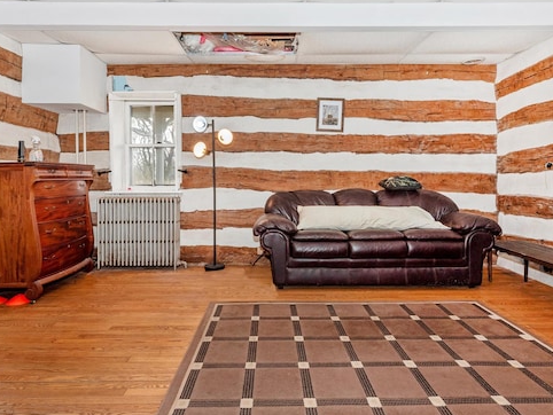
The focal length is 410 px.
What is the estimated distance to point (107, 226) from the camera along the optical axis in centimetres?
457

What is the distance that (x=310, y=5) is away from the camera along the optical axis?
337cm

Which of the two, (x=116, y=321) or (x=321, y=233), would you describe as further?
(x=321, y=233)

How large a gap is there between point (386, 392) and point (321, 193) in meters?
2.89

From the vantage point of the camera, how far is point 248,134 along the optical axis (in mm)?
4863

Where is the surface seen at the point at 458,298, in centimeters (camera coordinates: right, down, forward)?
(156, 78, 352)

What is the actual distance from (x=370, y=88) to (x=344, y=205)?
1.52 meters

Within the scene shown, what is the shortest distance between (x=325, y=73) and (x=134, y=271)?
3.19 m

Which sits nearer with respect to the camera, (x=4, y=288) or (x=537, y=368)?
(x=537, y=368)

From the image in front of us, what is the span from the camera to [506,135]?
183 inches

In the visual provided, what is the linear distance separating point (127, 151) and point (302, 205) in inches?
90.1

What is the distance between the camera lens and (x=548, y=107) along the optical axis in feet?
12.6

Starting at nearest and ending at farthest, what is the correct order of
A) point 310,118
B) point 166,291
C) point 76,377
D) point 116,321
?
point 76,377
point 116,321
point 166,291
point 310,118

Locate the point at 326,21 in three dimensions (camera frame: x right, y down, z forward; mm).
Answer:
(428, -1600, 3402)

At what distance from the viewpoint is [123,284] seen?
13.1 feet

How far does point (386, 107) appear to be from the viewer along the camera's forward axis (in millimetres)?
4879

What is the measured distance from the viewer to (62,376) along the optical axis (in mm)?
2177

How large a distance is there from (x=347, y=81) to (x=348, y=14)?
1.49m

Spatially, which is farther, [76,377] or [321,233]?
[321,233]

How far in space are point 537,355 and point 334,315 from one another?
1.27 metres

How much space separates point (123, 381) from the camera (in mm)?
2127

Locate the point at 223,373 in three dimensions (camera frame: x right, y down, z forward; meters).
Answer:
(-0.28, 0.87, 2.19)

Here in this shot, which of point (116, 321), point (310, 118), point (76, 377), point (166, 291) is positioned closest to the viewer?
point (76, 377)
